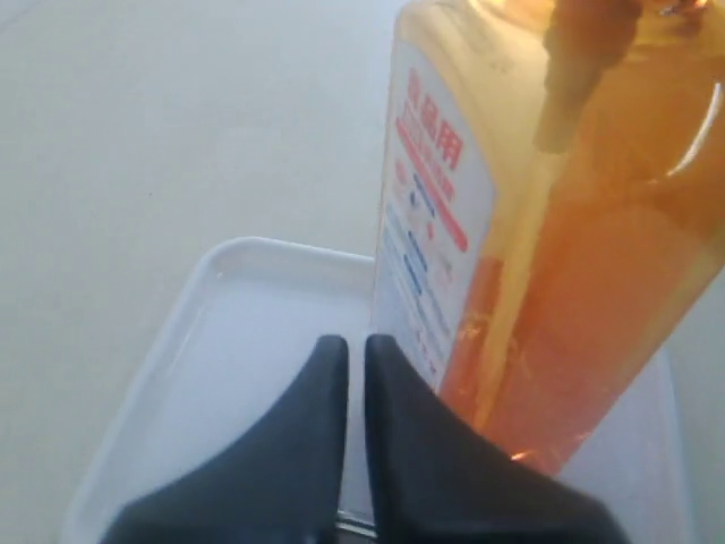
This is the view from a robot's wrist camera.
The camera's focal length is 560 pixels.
Next, the distance between the spot at pixel (167,112) and the spot at pixel (33,418). Give it in cm.
approx. 24.1 cm
Is the camera more than 20 cm away from the spot at pixel (316,263)? (yes/no)
yes
Which is the more faraway one, the spot at pixel (448,517) or the spot at pixel (82,236)?
the spot at pixel (82,236)
